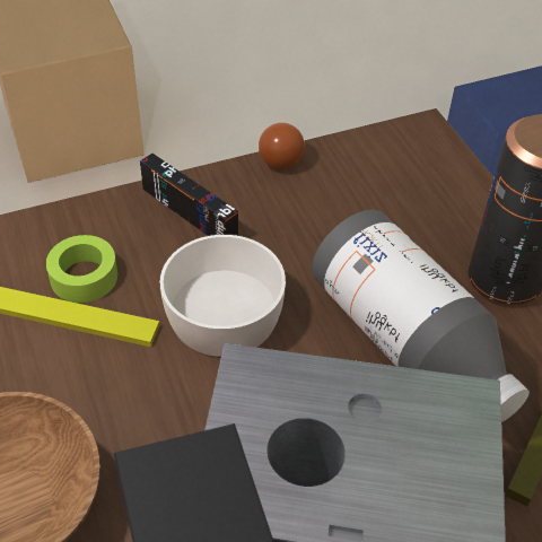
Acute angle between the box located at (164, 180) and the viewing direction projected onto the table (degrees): 48 deg
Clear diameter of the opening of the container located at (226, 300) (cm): 8.1 cm
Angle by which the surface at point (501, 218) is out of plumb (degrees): 0 deg
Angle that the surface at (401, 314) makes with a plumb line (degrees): 45 deg
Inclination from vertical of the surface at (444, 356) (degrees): 36 deg
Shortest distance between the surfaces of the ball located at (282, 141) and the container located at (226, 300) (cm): 10.7 cm
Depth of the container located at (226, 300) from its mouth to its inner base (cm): 3.2 cm
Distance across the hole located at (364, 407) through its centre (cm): 1.8 cm
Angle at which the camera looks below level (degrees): 48 deg
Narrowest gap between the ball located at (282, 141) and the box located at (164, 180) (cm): 6.9 cm
